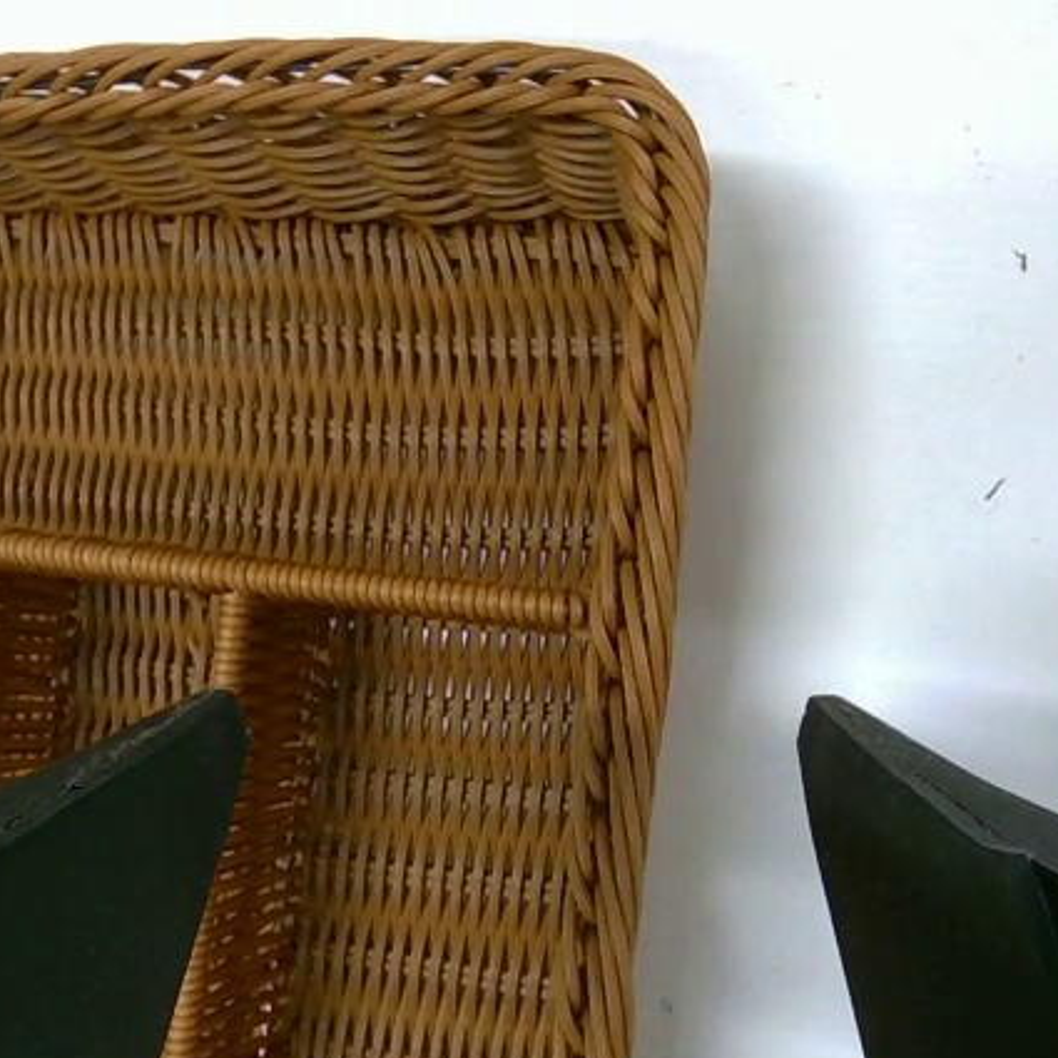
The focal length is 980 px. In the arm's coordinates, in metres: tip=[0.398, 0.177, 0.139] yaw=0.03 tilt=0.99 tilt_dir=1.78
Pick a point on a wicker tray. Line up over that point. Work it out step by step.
Wicker tray: at (260, 367)
Going straight down, the gripper lands at: (601, 706)
Gap right in the image ≈ -0.115 m
Gap up in the image ≈ 0.098 m
Image right, in the arm's axes = (cos(yaw), sin(yaw)) = (cos(0.03), sin(0.03)) = (1.000, 0.030)
Image up, in the arm's axes = (-sin(yaw), cos(yaw)) = (-0.030, 1.000)
Move = gap right * image right + gap up * image up = -0.115 * (1.000, 0.030) + 0.098 * (-0.030, 1.000) = (-0.118, 0.095) m
Target = tip + move = (0.398, 0.177) + (-0.118, 0.095) = (0.280, 0.272) m
Length of the move = sqrt((-0.118)^2 + 0.095^2) = 0.151 m
Lined up to begin with (within 0.02 m)? 0.151 >= 0.02, so no
